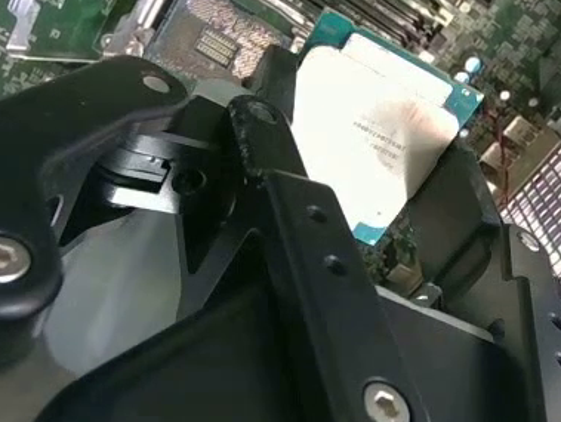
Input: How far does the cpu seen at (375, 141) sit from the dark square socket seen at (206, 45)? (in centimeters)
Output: About 17.7 centimeters apart.
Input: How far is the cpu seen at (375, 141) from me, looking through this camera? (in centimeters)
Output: Looks like 14.4 centimeters.
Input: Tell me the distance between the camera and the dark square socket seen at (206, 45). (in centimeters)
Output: Maybe 29.6 centimeters.
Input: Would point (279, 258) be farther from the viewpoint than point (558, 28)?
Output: no
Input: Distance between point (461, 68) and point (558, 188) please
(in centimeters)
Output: I'd say 7.7 centimeters.
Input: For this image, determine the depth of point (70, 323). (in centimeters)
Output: It's about 25.0 centimeters away.
